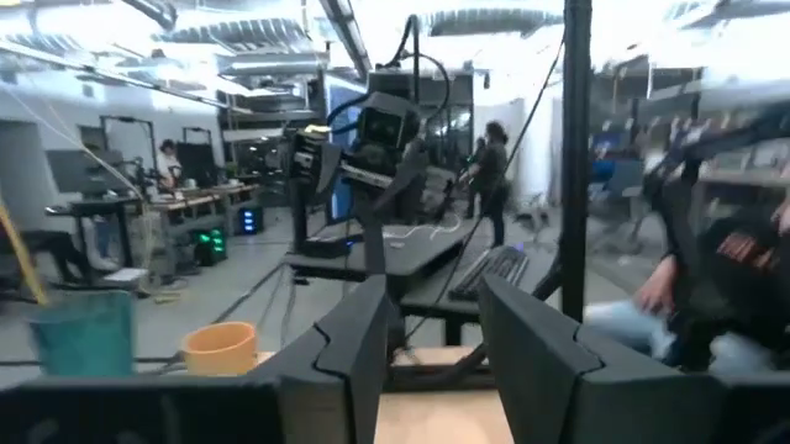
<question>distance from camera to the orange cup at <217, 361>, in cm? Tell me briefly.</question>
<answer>Close to 42.7 centimetres.</answer>
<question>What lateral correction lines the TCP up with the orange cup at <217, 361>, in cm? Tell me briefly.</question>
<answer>I'd say 20.5 centimetres to the left.</answer>
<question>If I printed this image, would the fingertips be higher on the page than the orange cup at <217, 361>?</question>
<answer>Yes.</answer>
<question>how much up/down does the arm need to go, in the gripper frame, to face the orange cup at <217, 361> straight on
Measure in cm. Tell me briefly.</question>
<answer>Shift 22.8 centimetres down to line up.</answer>
